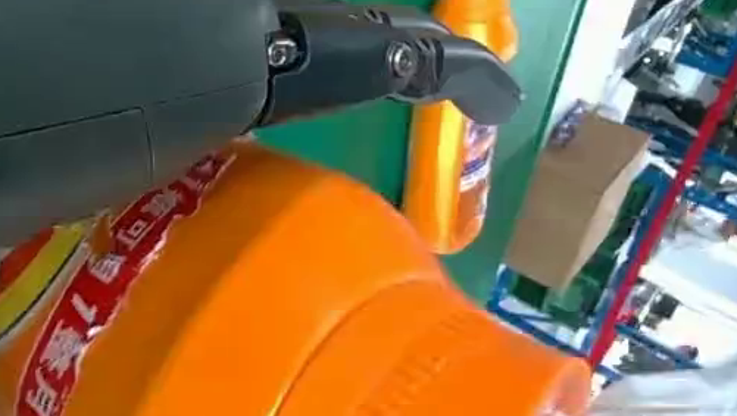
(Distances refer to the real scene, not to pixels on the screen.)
Straight-line distance, the point at [527, 74] to the point at [527, 66]: 0.4 in.
Measured in 3D, the distance from the point at [305, 138] to the point at [596, 113] is 26.8 in.
Along the camera's viewing axis, the point at [527, 66] is 27.4 in out.
